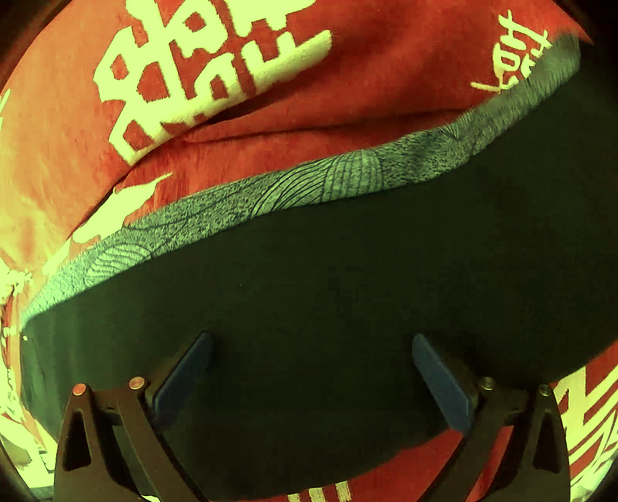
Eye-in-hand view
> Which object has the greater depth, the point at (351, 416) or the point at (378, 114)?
The point at (378, 114) is the farther one.
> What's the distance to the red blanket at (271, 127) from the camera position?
14.4 centimeters, roughly.
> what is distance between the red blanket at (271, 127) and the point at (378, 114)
I get 7.6 centimeters.
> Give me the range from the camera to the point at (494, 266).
The depth is 11.4 centimeters.
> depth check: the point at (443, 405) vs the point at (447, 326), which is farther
The point at (447, 326) is further away.
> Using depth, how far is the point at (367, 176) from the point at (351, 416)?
13.4 centimeters or so.
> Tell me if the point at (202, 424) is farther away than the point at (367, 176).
no
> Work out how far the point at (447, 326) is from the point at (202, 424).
Around 14.1 centimeters, point to point.
